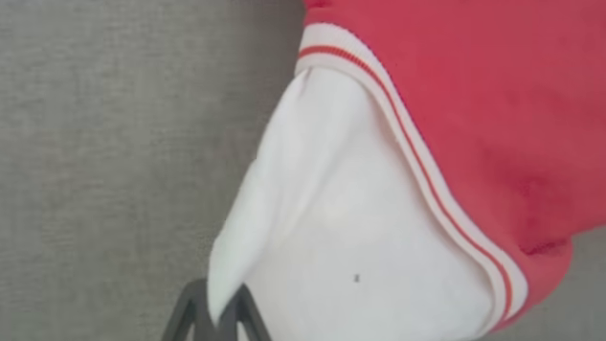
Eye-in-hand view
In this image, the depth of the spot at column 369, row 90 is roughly 17.4 centimetres.
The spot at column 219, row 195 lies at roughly 20.4 centimetres from the camera.
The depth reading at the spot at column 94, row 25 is 21.1 centimetres.
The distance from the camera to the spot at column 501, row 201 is 21.4 centimetres.
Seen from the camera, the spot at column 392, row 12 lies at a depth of 22.8 centimetres.
